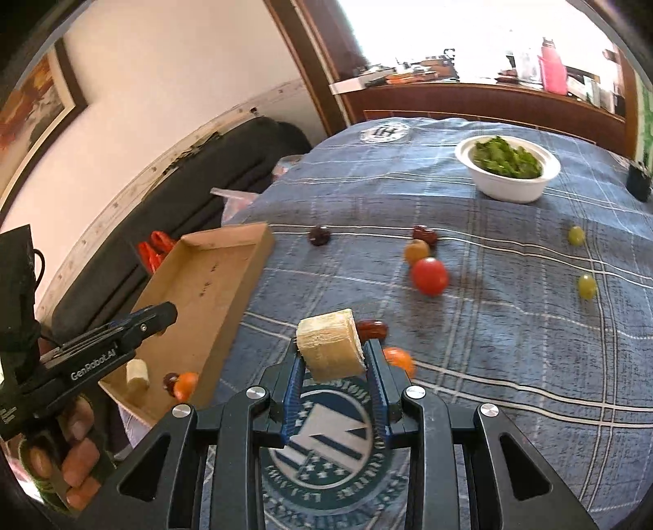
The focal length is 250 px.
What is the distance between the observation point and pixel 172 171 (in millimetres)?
1033

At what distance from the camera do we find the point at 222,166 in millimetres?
1043

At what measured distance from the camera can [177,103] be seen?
918mm

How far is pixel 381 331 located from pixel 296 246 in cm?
18.7

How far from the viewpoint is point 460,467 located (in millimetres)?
114

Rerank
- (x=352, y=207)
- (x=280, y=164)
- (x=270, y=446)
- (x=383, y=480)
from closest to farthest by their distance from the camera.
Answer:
(x=270, y=446) < (x=383, y=480) < (x=352, y=207) < (x=280, y=164)

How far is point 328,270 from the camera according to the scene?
0.287 m

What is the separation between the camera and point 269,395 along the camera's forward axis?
7.8cm

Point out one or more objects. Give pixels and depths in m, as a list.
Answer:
- banana chunk (329,350): 0.106 m

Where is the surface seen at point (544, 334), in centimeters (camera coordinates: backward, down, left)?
(-14.8, 4.4, -17.3)

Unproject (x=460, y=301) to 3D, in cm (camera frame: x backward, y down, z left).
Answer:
(-20.2, 1.9, -11.2)

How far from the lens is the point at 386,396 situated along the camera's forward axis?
7.7cm

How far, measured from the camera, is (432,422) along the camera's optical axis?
62mm

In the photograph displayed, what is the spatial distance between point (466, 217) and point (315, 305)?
202mm

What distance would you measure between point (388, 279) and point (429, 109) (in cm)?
79.0

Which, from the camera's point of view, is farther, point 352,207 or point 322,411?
point 352,207

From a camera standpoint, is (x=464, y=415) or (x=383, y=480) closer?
(x=464, y=415)

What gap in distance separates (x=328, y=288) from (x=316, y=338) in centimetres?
16.2
